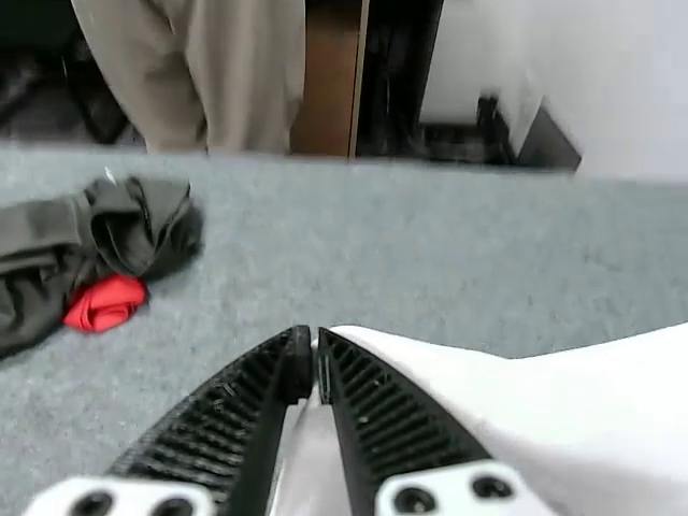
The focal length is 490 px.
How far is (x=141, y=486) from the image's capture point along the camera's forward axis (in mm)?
73

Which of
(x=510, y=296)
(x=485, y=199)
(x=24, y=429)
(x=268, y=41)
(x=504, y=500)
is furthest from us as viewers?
(x=268, y=41)

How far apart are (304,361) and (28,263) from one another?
1.390 ft

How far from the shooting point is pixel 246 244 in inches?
20.77

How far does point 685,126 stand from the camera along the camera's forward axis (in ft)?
2.455

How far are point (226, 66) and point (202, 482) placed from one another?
2.416ft

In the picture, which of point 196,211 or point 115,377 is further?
point 196,211

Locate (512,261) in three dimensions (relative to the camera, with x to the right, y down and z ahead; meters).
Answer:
(0.185, 0.010, 0.501)

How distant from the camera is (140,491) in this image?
7.1 centimetres

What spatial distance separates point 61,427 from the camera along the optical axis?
1.309 feet

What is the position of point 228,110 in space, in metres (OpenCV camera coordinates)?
(-0.163, -0.225, 0.776)

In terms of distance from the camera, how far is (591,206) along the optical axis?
55.2 centimetres

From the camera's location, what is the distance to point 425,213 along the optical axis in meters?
0.555

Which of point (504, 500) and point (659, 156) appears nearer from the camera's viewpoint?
point (504, 500)

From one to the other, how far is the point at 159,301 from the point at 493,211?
14.57 inches

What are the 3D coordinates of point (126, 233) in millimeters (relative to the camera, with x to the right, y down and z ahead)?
(-206, -18, 492)

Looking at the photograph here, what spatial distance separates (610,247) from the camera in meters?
0.509

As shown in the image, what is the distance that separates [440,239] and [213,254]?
0.244 meters

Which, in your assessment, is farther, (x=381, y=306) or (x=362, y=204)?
(x=362, y=204)

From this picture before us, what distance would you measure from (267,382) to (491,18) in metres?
1.339

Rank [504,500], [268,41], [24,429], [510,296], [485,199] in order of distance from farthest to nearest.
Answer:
[268,41]
[485,199]
[510,296]
[24,429]
[504,500]

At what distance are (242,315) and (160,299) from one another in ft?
0.288

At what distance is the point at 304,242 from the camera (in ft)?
1.728
